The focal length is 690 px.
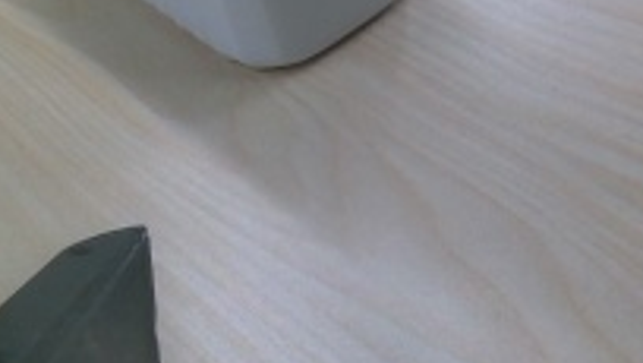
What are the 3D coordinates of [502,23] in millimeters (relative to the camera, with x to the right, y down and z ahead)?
(55, -47, 207)

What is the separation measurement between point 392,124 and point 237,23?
0.051m

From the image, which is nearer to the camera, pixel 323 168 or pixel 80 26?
pixel 323 168

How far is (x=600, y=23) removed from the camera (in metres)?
0.200

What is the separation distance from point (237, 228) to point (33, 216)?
0.059 meters

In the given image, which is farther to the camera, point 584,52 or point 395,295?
point 584,52

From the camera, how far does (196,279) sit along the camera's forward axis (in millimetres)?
164

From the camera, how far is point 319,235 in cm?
16.6

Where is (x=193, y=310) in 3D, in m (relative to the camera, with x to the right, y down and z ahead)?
(-0.029, 0.030, 0.158)

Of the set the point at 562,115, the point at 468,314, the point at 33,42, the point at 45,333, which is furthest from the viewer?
the point at 33,42

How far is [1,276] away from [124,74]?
7.6 centimetres

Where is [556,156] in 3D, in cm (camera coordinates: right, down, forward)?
(5.9, -0.6, 17.0)

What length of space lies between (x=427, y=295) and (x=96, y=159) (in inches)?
4.09

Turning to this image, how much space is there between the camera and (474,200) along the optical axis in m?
0.165

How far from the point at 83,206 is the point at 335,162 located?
0.069 meters

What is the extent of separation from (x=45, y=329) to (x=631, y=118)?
0.153 m

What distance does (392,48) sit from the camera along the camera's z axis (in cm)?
20.8

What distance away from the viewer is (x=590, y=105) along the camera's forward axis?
0.179 meters

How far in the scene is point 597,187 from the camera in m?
0.162

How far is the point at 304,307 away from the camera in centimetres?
15.3

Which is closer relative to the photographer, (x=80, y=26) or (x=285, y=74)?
(x=285, y=74)

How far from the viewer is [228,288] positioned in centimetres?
16.0

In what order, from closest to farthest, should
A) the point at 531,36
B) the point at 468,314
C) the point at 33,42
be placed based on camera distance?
the point at 468,314 → the point at 531,36 → the point at 33,42
